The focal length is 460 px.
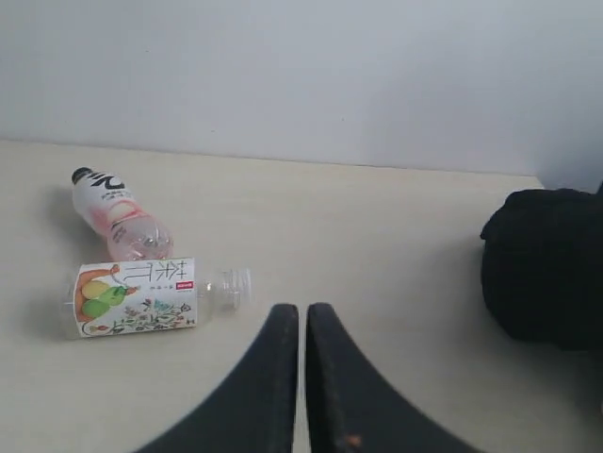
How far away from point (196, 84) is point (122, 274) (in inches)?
13.71

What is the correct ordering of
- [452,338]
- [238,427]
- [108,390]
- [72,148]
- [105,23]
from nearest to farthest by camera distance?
[238,427]
[108,390]
[452,338]
[105,23]
[72,148]

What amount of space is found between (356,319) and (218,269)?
17.5 cm

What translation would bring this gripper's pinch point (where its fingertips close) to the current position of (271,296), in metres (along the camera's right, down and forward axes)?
(-0.034, 0.067, 0.412)

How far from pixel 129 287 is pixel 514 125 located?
0.624 m

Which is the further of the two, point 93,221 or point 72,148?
point 72,148

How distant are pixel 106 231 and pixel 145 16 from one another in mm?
307

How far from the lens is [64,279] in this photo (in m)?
0.528

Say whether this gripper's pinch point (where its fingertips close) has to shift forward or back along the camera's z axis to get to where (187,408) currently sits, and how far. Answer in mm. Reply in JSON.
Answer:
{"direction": "forward", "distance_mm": 297}

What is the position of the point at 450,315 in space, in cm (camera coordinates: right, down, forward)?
(17.2, 12.2, 53.2)

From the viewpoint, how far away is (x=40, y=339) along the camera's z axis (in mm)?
464

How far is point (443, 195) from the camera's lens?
28.99 inches

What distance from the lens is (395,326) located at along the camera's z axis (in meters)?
0.512

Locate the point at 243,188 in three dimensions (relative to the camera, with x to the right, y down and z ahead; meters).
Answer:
(-0.086, -0.031, 0.707)

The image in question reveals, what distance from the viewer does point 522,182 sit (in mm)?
790

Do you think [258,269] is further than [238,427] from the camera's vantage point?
Yes

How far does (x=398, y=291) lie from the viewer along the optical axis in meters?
0.556

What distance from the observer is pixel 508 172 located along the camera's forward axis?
0.806 m

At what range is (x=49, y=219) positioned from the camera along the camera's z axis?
2.004ft

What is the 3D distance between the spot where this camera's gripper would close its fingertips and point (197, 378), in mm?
359

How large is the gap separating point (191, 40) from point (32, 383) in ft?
1.534

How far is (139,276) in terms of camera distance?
1.498ft

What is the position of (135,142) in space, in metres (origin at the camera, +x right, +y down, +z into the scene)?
(-0.269, -0.108, 0.761)

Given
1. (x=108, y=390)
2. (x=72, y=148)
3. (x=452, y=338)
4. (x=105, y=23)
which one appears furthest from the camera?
(x=72, y=148)

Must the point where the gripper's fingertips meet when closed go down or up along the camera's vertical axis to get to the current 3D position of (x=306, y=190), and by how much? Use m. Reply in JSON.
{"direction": "up", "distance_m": 0.062}

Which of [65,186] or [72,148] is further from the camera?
[72,148]

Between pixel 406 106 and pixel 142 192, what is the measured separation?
0.420 metres
